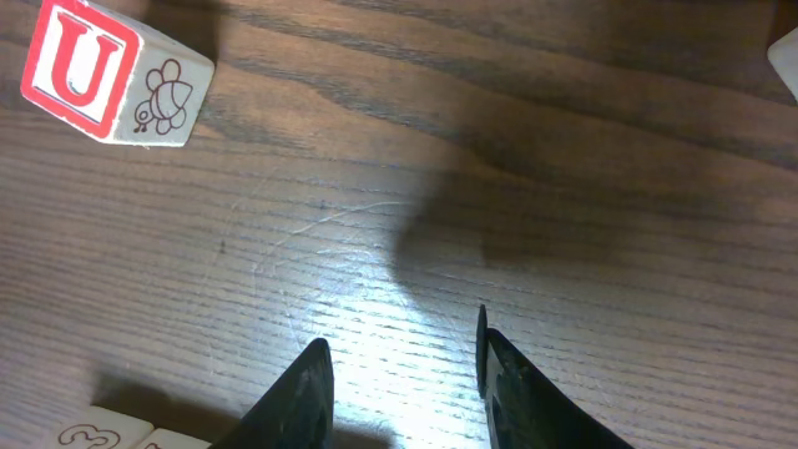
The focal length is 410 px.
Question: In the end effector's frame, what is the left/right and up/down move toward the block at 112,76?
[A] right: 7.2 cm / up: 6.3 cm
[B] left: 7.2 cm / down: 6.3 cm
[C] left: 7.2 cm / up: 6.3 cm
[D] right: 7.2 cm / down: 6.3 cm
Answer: C

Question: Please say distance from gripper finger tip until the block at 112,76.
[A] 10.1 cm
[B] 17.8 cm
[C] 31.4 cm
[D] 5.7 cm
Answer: A

